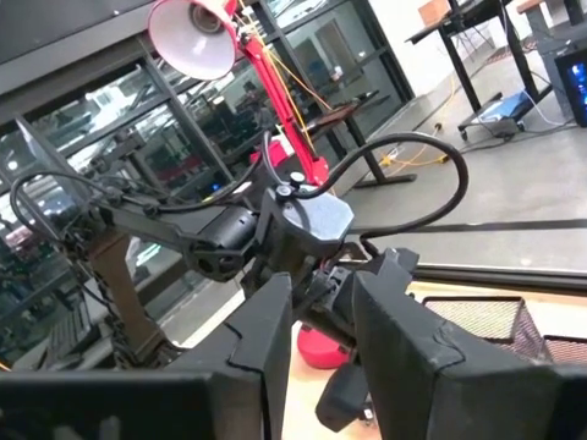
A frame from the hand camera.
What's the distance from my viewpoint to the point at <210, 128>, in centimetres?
396.1
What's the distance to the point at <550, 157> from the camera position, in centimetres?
250.5
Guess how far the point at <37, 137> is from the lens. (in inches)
40.7
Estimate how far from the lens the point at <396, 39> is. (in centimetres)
494.7
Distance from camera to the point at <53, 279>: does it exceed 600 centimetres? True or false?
false
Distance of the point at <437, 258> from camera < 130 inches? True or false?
true
